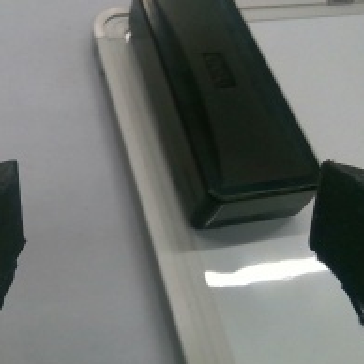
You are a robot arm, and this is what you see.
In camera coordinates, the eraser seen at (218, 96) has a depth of 0.17m.
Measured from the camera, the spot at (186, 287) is 0.15m away.
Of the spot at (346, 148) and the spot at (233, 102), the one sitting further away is the spot at (346, 148).
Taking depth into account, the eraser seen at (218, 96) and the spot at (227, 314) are 0.09m apart.
